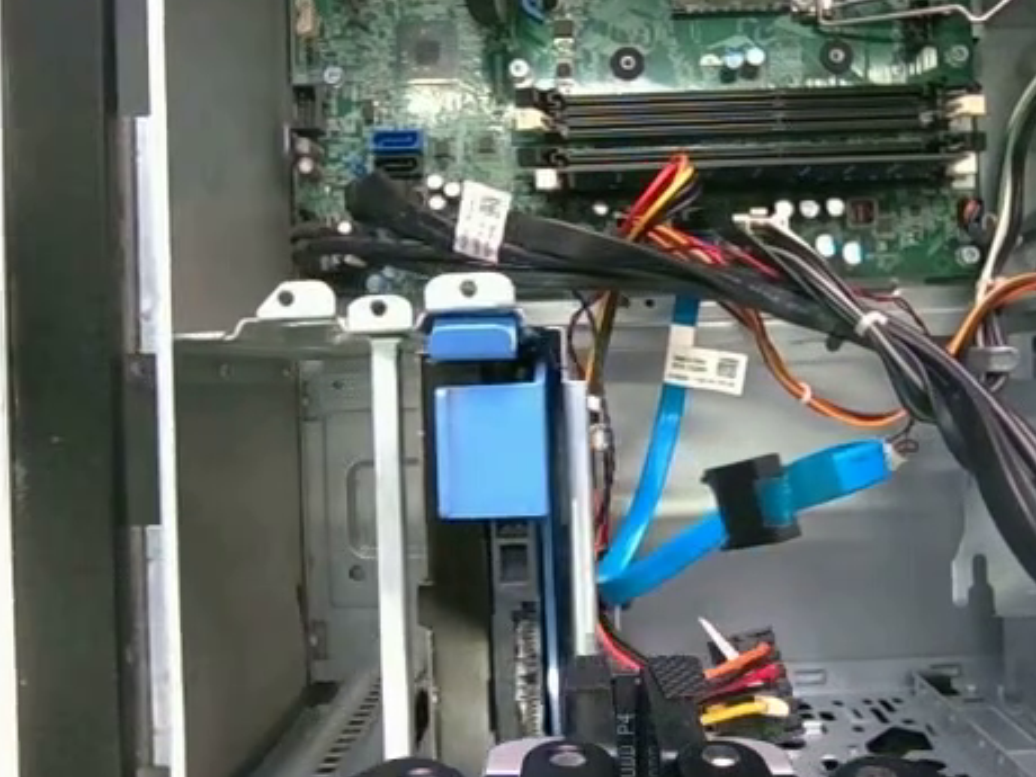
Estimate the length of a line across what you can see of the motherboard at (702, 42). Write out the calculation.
Physical size ≈ 24.4 cm
Endpoints: (291, 42), (974, 42)
Apparent size = 974 - 291 = 683 px
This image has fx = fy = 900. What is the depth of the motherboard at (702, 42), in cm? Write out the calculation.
Depth = focal length × physical size / apparent size = 900 × 24.4 / 683 = 32.2 cm
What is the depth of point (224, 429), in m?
0.253
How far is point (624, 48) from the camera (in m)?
0.318
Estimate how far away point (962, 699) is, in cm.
31.3
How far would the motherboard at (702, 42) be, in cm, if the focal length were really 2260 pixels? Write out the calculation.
Depth = focal length × physical size / apparent size = 2260 × 24.4 / 683 = 80.7 cm
